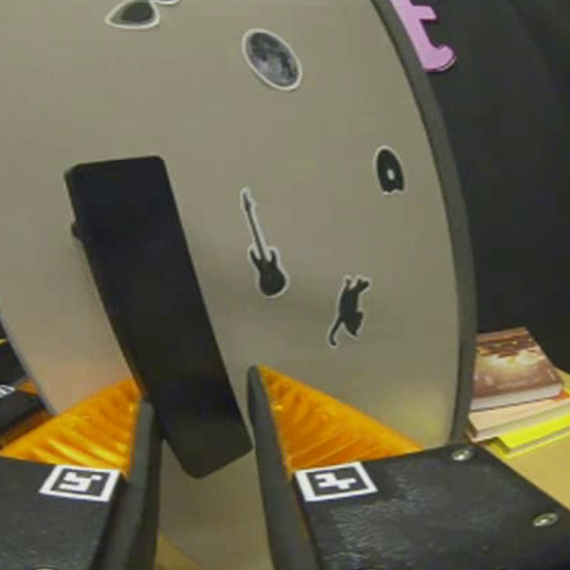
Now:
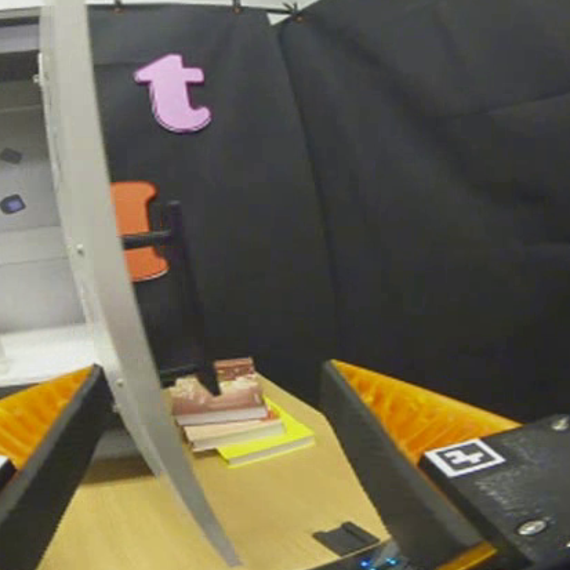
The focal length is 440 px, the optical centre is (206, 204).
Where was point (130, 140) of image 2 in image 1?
hidden
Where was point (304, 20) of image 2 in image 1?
out of view
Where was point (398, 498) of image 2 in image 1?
on the gripper
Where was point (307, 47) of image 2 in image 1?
out of view
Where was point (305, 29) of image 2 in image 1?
out of view
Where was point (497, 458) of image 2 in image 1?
on the gripper
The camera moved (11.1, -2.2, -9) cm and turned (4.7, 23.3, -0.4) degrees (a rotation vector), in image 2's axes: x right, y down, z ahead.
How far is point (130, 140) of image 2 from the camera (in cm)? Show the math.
Same point in image 1: hidden, so can't triangulate
Depth ≈ 111.7 cm
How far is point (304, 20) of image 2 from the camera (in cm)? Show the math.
Same point in image 1: out of view, so can't triangulate
Depth ≈ 122.2 cm
